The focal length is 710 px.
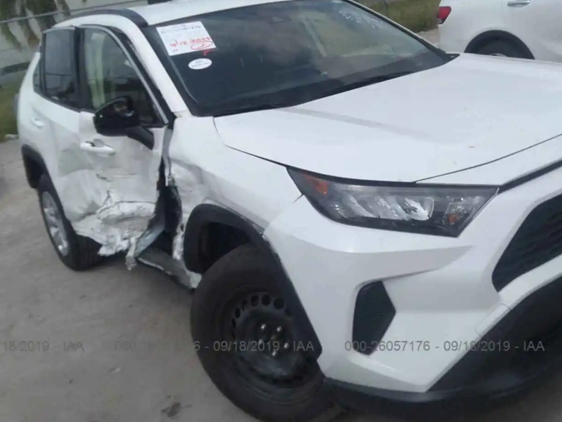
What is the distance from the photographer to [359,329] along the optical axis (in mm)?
2374

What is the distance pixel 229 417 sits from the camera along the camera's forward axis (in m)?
3.16

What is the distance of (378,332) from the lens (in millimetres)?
2357

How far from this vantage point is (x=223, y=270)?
2831 millimetres

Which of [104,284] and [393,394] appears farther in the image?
[104,284]

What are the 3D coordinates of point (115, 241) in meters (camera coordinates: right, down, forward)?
(-0.93, 0.17, 4.13)

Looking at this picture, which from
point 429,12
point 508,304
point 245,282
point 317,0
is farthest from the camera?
point 429,12

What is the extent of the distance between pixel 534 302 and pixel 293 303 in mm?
812

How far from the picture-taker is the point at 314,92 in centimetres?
329

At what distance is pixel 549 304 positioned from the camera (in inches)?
92.4

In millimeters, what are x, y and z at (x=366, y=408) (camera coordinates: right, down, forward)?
(292, 670, 2450)

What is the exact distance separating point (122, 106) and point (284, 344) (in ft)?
4.52

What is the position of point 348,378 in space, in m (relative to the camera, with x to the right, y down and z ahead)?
(0.23, 0.57, 2.45)

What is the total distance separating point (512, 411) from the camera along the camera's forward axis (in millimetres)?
2819

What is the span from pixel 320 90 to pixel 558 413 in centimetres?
172

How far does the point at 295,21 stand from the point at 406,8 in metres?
14.8

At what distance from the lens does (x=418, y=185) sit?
230 centimetres

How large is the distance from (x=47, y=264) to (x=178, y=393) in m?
2.48

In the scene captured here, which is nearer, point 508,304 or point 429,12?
point 508,304

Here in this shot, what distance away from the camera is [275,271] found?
255cm

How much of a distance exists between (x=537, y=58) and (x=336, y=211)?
482 cm

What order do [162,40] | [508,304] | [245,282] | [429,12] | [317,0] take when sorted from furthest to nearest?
[429,12] > [317,0] > [162,40] > [245,282] > [508,304]
